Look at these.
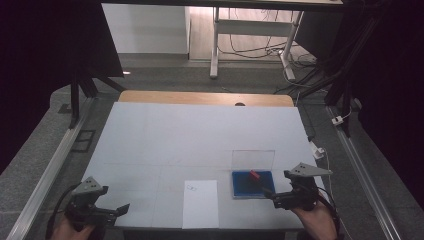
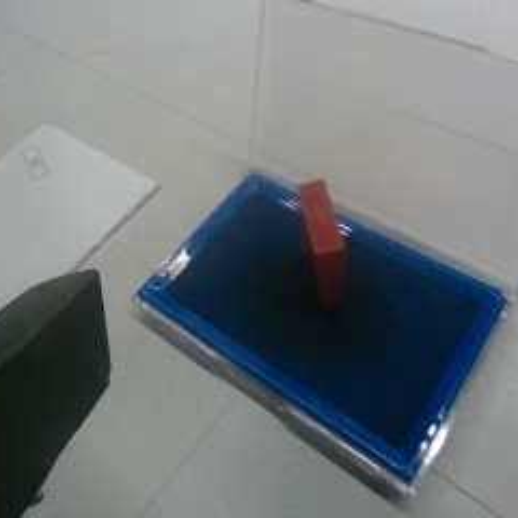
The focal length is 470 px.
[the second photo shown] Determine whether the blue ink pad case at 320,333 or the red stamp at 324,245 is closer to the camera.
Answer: the red stamp
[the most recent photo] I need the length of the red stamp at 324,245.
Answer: approx. 51 millimetres
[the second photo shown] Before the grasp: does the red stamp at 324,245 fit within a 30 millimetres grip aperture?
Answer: yes
